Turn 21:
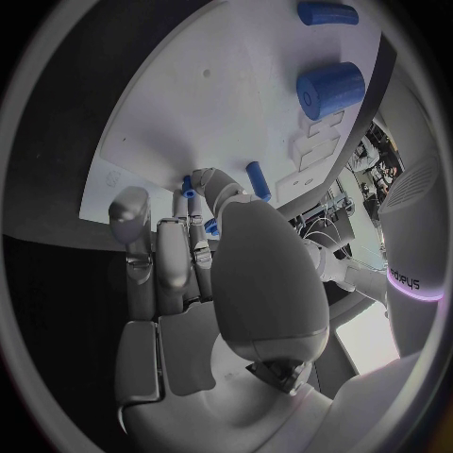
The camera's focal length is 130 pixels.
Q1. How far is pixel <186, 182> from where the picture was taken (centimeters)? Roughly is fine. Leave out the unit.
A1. 11

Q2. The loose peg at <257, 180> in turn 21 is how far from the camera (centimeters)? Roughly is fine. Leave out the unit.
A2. 12

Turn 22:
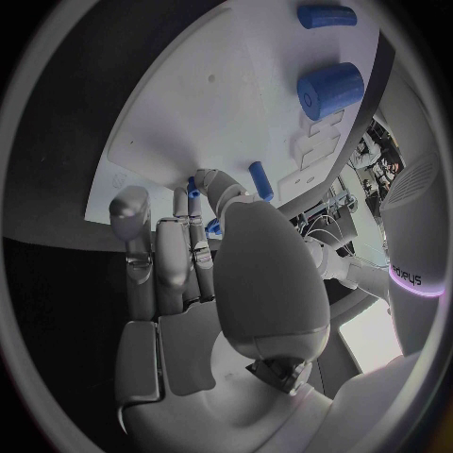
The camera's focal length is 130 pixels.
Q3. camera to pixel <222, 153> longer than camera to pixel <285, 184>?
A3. Nope

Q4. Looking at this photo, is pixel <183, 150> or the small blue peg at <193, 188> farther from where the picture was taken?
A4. small blue peg at <193, 188>

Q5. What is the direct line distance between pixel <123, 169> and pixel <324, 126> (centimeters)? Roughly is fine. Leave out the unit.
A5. 22

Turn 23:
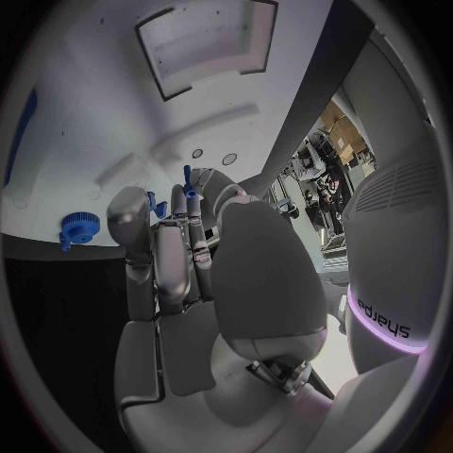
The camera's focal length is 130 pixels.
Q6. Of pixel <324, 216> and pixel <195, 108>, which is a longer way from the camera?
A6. pixel <324, 216>

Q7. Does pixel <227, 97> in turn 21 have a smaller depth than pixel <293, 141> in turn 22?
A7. Yep

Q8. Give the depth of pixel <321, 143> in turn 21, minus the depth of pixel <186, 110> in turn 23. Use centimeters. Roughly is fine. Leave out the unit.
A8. 4

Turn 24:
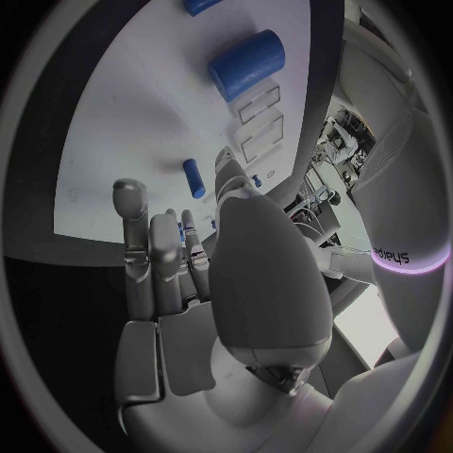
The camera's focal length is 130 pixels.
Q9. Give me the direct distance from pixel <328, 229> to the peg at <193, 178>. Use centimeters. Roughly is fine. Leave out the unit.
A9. 167

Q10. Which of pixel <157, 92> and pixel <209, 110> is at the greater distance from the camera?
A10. pixel <209, 110>

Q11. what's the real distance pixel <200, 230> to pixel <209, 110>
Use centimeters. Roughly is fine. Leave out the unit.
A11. 26

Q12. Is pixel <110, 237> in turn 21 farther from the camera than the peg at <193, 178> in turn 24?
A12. Yep

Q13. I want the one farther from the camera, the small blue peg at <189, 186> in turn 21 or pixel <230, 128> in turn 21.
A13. small blue peg at <189, 186> in turn 21

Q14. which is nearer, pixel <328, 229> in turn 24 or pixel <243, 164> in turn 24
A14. pixel <243, 164> in turn 24

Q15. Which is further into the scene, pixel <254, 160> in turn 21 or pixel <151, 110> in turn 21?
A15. pixel <254, 160> in turn 21

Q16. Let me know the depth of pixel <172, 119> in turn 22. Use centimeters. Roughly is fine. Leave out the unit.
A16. 6

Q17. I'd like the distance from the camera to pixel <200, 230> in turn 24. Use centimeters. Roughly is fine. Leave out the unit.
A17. 34

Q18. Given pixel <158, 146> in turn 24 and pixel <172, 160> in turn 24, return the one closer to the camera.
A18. pixel <158, 146> in turn 24

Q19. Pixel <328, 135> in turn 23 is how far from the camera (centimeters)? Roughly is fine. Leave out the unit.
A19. 156

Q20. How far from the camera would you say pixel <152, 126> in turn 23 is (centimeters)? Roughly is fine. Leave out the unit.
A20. 8

